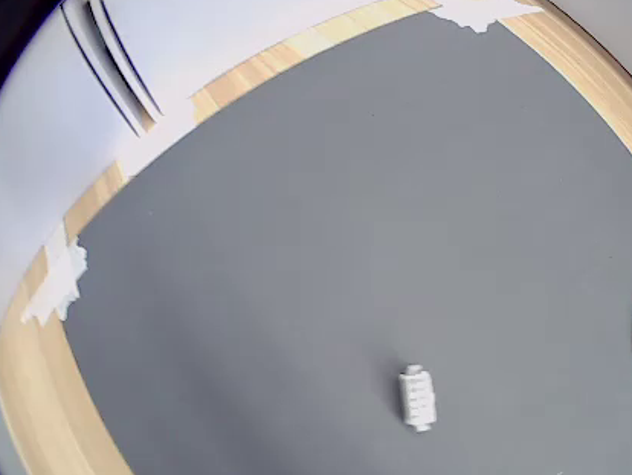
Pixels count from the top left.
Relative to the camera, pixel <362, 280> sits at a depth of 8.4 inches.
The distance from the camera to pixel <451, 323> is 8.0 inches.
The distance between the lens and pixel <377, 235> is 8.7 inches.
